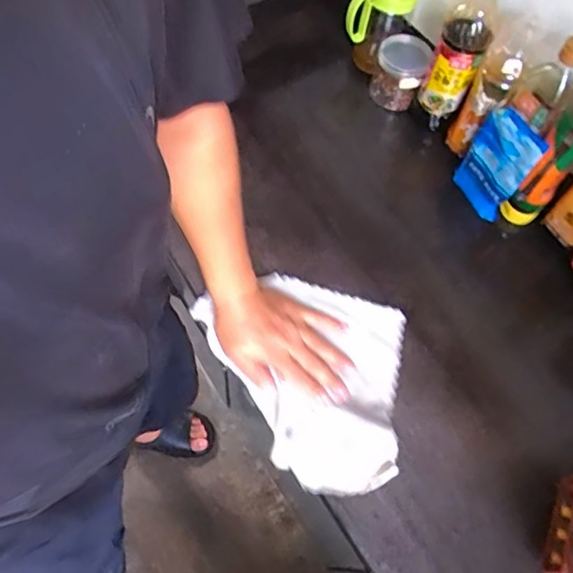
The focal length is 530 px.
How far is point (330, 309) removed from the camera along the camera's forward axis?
707 millimetres

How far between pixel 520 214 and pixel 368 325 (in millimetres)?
294

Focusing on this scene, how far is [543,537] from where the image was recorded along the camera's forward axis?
0.591 meters

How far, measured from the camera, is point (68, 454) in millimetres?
381

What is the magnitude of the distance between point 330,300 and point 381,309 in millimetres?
69

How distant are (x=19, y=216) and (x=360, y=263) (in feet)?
1.815

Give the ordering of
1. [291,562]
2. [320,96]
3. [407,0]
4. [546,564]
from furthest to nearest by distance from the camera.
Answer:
[291,562] > [320,96] > [407,0] > [546,564]

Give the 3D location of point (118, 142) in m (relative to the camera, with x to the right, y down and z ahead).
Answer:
(-0.085, -0.073, 0.269)

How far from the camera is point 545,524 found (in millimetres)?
599

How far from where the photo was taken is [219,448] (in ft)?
4.453

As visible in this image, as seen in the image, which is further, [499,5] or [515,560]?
[499,5]

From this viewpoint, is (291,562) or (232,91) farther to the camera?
(291,562)

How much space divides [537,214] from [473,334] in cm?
22.1

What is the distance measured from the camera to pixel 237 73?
0.432 metres

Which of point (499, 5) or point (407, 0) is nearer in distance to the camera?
point (499, 5)

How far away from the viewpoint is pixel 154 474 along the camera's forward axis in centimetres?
133.2

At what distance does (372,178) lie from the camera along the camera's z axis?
2.650 feet

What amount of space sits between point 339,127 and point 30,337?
26.74 inches

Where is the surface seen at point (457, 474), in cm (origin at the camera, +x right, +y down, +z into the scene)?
(20.3, 22.4, 63.3)

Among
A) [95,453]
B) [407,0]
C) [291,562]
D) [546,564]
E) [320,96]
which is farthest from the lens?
[291,562]

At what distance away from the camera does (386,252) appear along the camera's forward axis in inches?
29.65

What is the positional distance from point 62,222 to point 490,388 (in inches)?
22.91

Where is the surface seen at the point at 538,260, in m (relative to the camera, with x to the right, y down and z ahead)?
(0.377, -0.038, 0.797)
